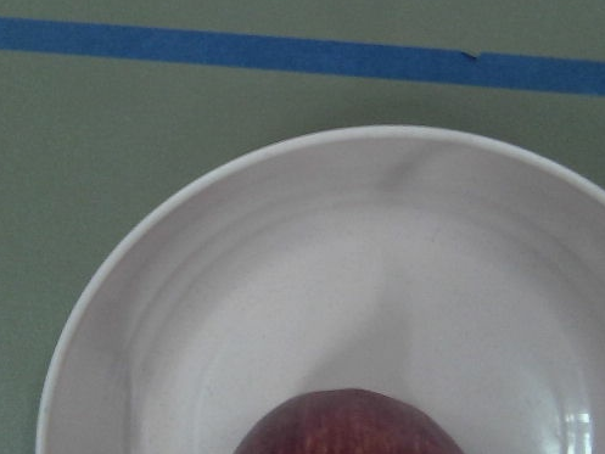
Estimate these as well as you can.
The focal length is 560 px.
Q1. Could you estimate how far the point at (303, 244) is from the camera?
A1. Close to 6.8 inches.

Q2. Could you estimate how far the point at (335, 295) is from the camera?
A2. Close to 6.8 inches.

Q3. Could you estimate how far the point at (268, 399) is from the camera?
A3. Close to 7.0 inches.

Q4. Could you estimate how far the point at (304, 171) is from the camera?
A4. Close to 6.2 inches.

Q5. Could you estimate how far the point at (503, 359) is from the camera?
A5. Close to 6.7 inches.

